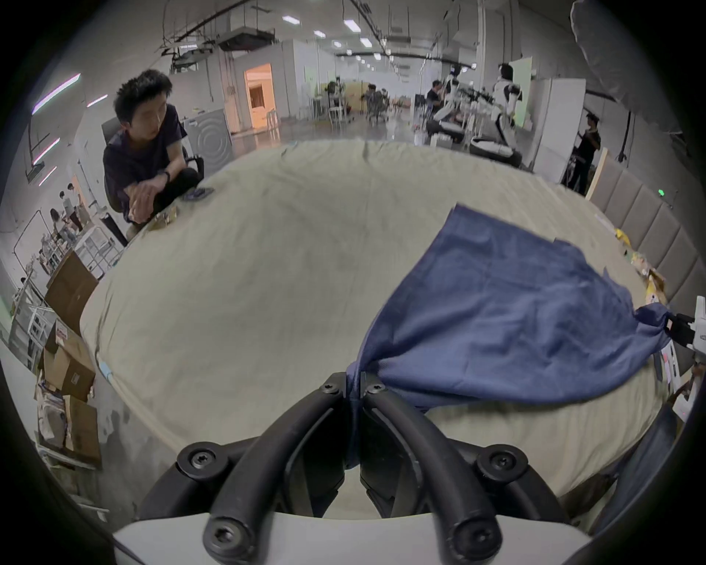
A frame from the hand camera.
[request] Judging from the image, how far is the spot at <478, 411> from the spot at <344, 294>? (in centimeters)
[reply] Around 20.1 cm
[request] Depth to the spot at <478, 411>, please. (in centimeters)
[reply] Around 15.3 cm
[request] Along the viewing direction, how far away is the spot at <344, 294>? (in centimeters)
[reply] Around 25.8 cm
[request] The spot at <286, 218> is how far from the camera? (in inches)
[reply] Around 14.9 in
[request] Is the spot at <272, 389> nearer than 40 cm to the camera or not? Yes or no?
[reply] Yes
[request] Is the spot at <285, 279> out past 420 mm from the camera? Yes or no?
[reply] No
